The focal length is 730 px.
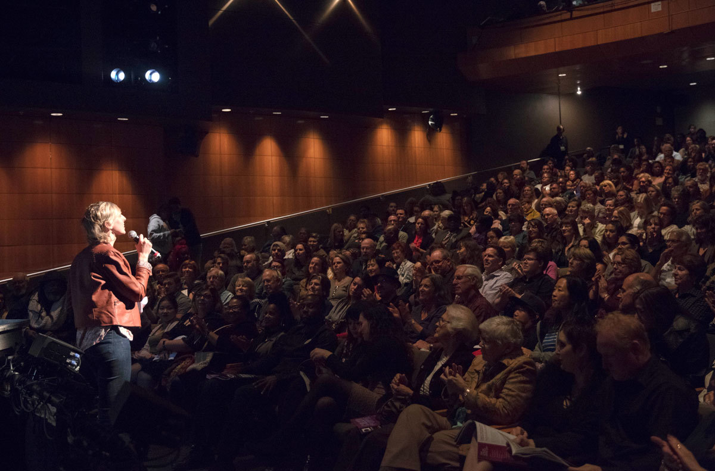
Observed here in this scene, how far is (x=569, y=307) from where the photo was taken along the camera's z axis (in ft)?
11.9

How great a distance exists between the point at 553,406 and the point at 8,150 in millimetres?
7796

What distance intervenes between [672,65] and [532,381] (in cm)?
1032

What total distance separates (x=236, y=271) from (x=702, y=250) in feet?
14.7

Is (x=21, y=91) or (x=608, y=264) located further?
(x=21, y=91)

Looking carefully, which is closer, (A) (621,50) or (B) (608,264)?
(B) (608,264)

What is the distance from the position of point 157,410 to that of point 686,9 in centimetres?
927

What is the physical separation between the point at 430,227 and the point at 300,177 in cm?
365

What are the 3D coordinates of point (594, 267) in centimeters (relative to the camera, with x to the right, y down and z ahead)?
(143, 19, 442)

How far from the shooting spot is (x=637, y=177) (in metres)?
7.73

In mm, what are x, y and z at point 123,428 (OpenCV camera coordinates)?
(-1002, 825, 3125)

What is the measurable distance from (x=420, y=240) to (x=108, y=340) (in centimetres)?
481

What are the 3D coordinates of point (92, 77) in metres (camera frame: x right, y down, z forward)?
(-2.98, -1.79, 8.23)

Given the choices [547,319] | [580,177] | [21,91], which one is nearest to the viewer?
[547,319]

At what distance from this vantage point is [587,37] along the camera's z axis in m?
10.9

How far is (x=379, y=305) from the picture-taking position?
12.8 feet

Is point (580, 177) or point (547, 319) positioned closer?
point (547, 319)

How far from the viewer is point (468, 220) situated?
797 centimetres

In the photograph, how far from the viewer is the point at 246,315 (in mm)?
4738

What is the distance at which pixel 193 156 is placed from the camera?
1010cm

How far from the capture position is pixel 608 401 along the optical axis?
2580 millimetres

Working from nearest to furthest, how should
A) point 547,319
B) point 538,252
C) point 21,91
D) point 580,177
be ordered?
point 547,319
point 538,252
point 21,91
point 580,177

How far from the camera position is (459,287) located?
14.4ft
